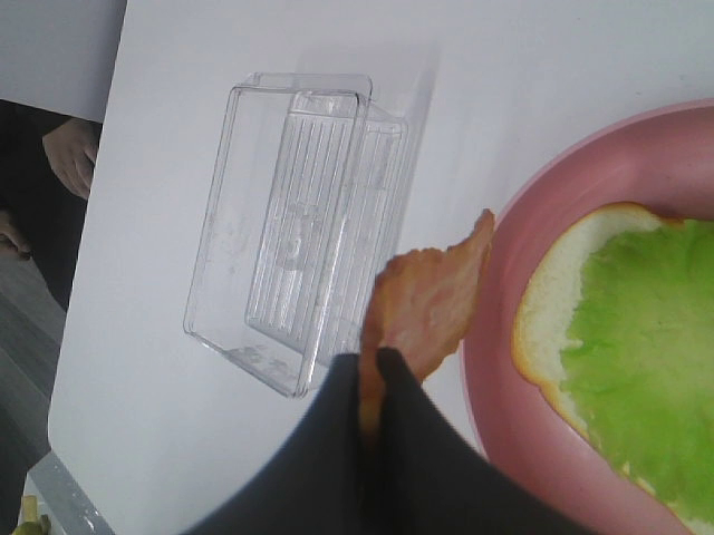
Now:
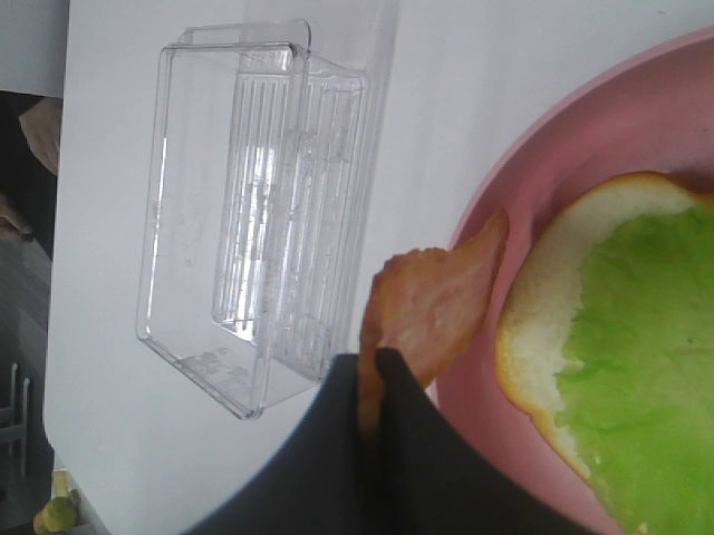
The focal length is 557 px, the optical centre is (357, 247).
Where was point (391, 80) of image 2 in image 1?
[426, 126]
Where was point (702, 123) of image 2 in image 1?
[670, 170]
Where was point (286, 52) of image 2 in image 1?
[347, 99]
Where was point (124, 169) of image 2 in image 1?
[165, 189]
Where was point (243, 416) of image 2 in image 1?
[290, 395]
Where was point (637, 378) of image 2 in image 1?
[621, 351]
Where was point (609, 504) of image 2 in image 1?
[598, 448]
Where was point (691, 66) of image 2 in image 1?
[663, 129]
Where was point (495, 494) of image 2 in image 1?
on the gripper
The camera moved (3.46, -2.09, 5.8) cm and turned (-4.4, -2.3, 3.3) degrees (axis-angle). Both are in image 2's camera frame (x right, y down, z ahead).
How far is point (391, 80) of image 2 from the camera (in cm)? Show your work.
Match in image 1: (426, 126)
Lens distortion: small
Without the rotation = (426, 126) rotated by (4.4, 2.3, -3.3) degrees = (442, 75)
Disparity in x = 442 - 391 = 51 px
Pixels from centre = 442 - 357 = 85 px
Depth = (focal length · move right - pixels from centre · move ahead) / disparity = (557 · 3.46 - 85 · 5.8) / 51 = (1927.22 - 493) / 51 = 1434.22 / 51 = 28.1 cm
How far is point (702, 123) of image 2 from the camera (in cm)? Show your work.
Match in image 1: (670, 170)
Lens distortion: small
Without the rotation = (670, 170) rotated by (4.4, 2.3, -3.3) degrees = (699, 104)
Disparity in y = 104 - 123 = -19 px
Pixels from centre = 104 - 247 = -143 px
Depth = (focal length · move down - pixels from centre · move ahead) / disparity = (557 · (-2.09) - (-143) · 5.8) / (-19) = (-1164.13 - (-829.4)) / (-19) = -334.73 / (-19) = 17.6 cm
